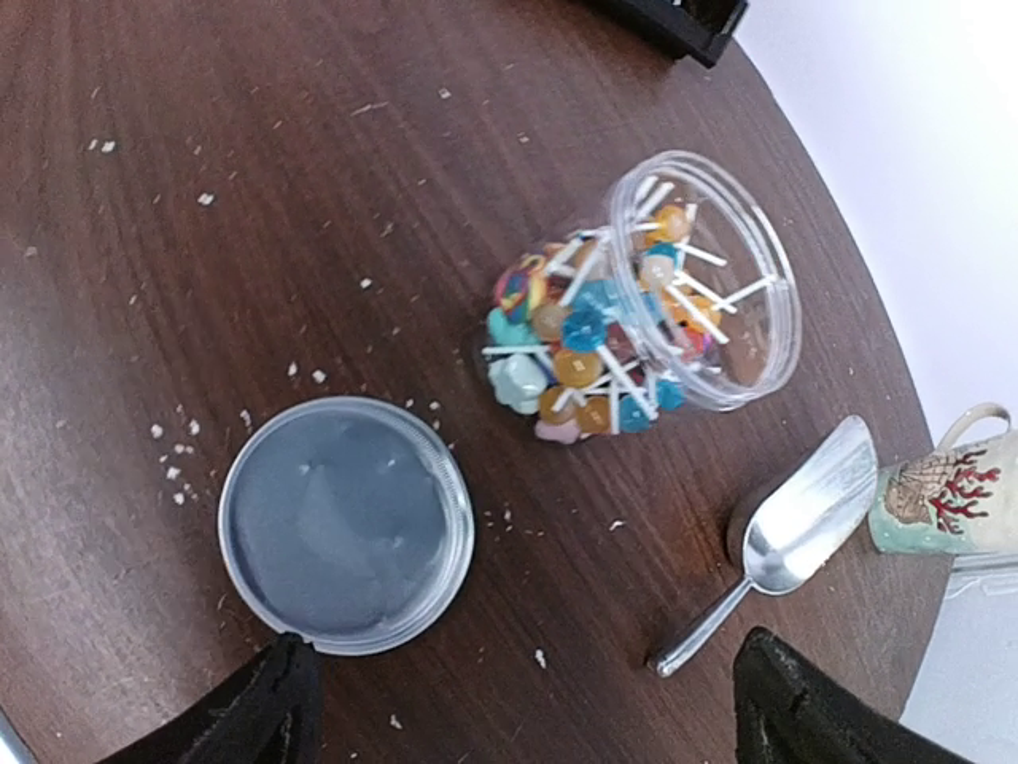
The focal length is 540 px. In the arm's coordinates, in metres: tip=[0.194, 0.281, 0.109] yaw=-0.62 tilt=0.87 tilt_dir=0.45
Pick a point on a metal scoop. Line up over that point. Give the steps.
Metal scoop: pixel (783, 541)
Going straight down, the gripper lands at: (388, 613)
Error right in the picture ≈ 0.192 m
Error up in the picture ≈ 0.019 m
Picture right, in the arm's axes = (cos(yaw), sin(yaw)) = (cos(-0.62), sin(-0.62)) = (0.814, -0.581)
Picture up, in the arm's axes = (-sin(yaw), cos(yaw)) = (0.581, 0.814)
Move = error right × picture right + error up × picture up = 0.192 × (0.814, -0.581) + 0.019 × (0.581, 0.814) = (0.167, -0.096) m
Target = tip + move = (0.194, 0.281) + (0.167, -0.096) = (0.361, 0.185) m
Distance to move = √(0.167² + (-0.096)²) = 0.193 m
Lined up already (within 0.02 m)? 0.193 ≥ 0.02, so no
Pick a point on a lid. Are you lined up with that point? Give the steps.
Lid: pixel (347, 521)
Going straight down, the gripper lands at: (388, 613)
Error right in the picture ≈ -0.015 m
Error up in the picture ≈ 0.033 m
Picture right, in the arm's axes = (cos(yaw), sin(yaw)) = (cos(-0.62), sin(-0.62)) = (0.814, -0.581)
Picture up, in the arm's axes = (-sin(yaw), cos(yaw)) = (0.581, 0.814)
Move = error right × picture right + error up × picture up = -0.015 × (0.814, -0.581) + 0.033 × (0.581, 0.814) = (0.007, 0.036) m
Target = tip + move = (0.194, 0.281) + (0.007, 0.036) = (0.201, 0.317) m
Distance to move = √(0.007² + 0.036²) = 0.037 m
Lined up (within 0.02 m)? 0.037 ≥ 0.02, so no
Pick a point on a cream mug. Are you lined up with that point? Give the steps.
Cream mug: pixel (948, 502)
Going straight down, the gripper lands at: (388, 613)
Error right in the picture ≈ 0.377 m
Error up in the picture ≈ 0.028 m
Picture right, in the arm's axes = (cos(yaw), sin(yaw)) = (cos(-0.62), sin(-0.62)) = (0.814, -0.581)
Picture up, in the arm's axes = (-sin(yaw), cos(yaw)) = (0.581, 0.814)
Move = error right × picture right + error up × picture up = 0.377 × (0.814, -0.581) + 0.028 × (0.581, 0.814) = (0.323, -0.196) m
Target = tip + move = (0.194, 0.281) + (0.323, -0.196) = (0.517, 0.085) m
Distance to move = √(0.323² + (-0.196)²) = 0.378 m
Lined up (within 0.02 m)? 0.378 ≥ 0.02, so no
